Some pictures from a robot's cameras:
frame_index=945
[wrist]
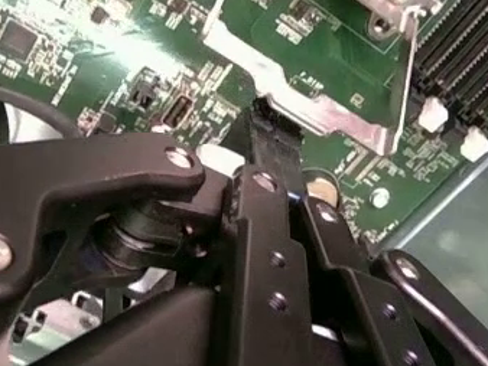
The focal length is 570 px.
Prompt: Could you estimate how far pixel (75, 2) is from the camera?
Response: 187 millimetres

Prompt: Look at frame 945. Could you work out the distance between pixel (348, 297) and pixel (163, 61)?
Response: 127 millimetres

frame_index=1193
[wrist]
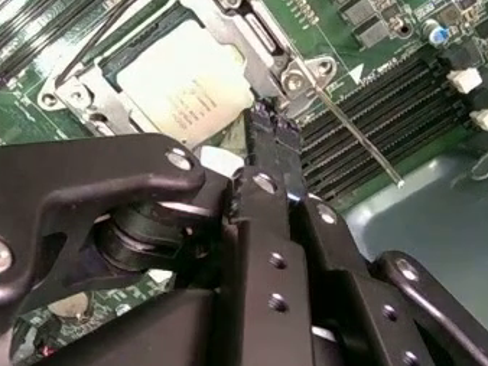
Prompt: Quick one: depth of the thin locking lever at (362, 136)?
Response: 239 millimetres

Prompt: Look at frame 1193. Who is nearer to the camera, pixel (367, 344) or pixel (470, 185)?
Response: pixel (367, 344)

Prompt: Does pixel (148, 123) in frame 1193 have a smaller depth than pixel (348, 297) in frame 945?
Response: no

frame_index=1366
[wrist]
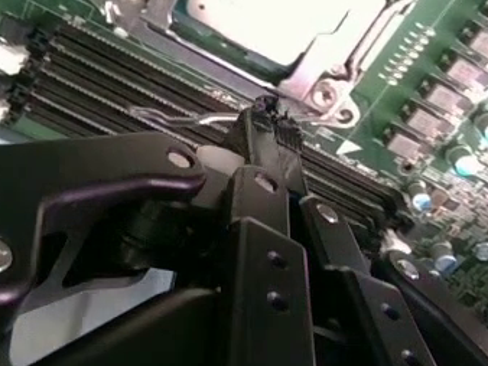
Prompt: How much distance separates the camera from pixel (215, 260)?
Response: 99 millimetres

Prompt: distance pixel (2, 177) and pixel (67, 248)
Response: 18 millimetres

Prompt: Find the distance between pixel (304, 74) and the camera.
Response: 183 millimetres

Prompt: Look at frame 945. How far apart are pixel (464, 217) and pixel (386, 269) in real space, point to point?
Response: 106 millimetres

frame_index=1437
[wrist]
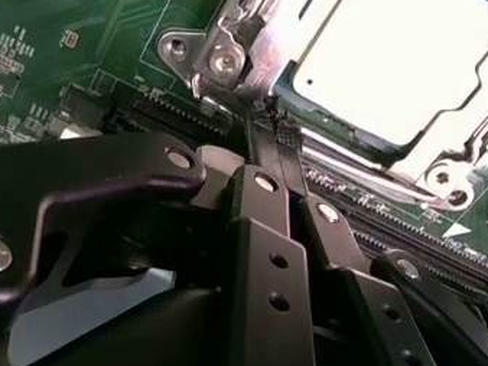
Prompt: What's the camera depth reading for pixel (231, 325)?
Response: 75 millimetres

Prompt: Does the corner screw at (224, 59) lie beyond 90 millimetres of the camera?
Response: yes

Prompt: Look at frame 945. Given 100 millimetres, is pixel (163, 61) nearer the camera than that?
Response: no

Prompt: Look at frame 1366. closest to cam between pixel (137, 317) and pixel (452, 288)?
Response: pixel (137, 317)

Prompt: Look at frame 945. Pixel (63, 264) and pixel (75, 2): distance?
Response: 117 millimetres

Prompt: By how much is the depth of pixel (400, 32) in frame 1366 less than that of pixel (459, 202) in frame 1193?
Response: 46 millimetres

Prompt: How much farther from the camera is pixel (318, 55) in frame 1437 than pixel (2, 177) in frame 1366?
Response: 60 millimetres

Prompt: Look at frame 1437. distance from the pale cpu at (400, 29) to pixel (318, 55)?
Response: 21 millimetres

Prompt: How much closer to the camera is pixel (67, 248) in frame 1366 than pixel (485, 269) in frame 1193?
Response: 105 millimetres

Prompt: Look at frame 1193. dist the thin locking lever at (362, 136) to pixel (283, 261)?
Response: 152 millimetres

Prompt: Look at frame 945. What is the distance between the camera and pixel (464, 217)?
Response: 214 millimetres

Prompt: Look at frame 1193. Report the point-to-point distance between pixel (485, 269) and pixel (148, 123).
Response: 135 millimetres

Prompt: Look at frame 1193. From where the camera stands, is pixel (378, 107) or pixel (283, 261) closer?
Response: pixel (283, 261)

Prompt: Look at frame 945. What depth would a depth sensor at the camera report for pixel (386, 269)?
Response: 121 millimetres

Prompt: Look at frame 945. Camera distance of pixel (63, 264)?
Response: 100 millimetres

